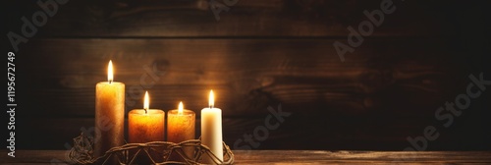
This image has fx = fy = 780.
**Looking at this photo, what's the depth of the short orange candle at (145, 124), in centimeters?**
about 165 centimeters

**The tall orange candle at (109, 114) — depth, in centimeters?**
about 163 centimeters

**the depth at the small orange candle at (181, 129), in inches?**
about 65 inches

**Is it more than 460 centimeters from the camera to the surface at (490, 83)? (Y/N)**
N

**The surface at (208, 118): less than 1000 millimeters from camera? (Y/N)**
N

